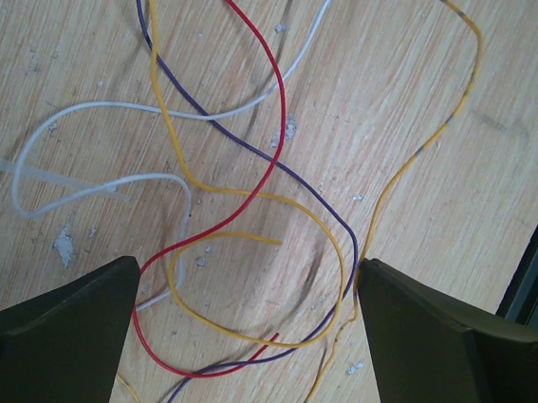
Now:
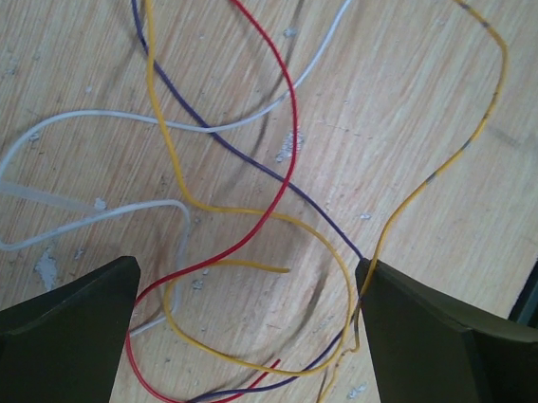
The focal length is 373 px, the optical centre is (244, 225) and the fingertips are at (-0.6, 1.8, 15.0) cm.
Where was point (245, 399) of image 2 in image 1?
[247, 372]
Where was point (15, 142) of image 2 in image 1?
[36, 131]
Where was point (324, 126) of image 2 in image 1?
[315, 113]
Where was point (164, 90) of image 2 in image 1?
[167, 83]
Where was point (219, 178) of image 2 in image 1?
[219, 162]
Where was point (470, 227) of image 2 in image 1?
[460, 208]
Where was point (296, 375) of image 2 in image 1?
[295, 347]
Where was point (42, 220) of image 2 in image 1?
[60, 200]
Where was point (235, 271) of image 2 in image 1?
[235, 249]
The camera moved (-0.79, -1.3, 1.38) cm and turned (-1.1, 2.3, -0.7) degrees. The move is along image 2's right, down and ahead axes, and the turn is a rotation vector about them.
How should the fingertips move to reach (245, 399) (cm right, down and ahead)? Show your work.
Same point in image 1: (247, 372)
Lens distortion: small
Corrected for the turn = (247, 372) rotated by (1.1, -2.3, 0.7) degrees = (230, 364)
Shift in y = 364 − 399 = -35 px
Pixels from centre = 364 − 225 = 139 px
Depth = (focal length × move down − pixels from centre × move ahead) ÷ shift = (373 × (-1.3) − 139 × 1.38) ÷ (-35) = (-484.9 − 191.82) ÷ (-35) = -676.72 ÷ (-35) = 19.3 cm
Right of the camera = (x − centre x) × depth ÷ focal length = (245 − 244) × 19.3 ÷ 373 = 0.1 cm
Down from the camera = (y − centre y) × depth ÷ focal length = (399 − 225) × 19.3 ÷ 373 = 9.0 cm
From the fingertips = (right, down, depth) − fingertips = (0.1, 9.0, 19.3) − (-0.6, 1.8, 15.0) = (0.7, 7.2, 4.3) cm
Between the fingers? no
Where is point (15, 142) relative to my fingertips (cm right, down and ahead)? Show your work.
Same point in image 1: (36, 131)
Lens distortion: small
Corrected for the turn = (36, 131) rotated by (1.1, -2.3, 0.7) degrees = (16, 118)
Shift in y = 118 − 142 = -24 px
Pixels from centre = 118 − 225 = -107 px
Depth = (focal length × move down − pixels from centre × move ahead) ÷ shift = (373 × (-1.3) − (-107) × 1.38) ÷ (-24) = (-484.9 − (-147.66)) ÷ (-24) = -337.24 ÷ (-24) = 14.1 cm
Right of the camera = (x − centre x) × depth ÷ focal length = (15 − 244) × 14.1 ÷ 373 = -8.7 cm
Down from the camera = (y − centre y) × depth ÷ focal length = (142 − 225) × 14.1 ÷ 373 = -3.1 cm
From the fingertips = (right, down, depth) − fingertips = (-8.7, -3.1, 14.1) − (-0.6, 1.8, 15.0) = (-8.1, -4.9, -0.9) cm
Between the fingers? no
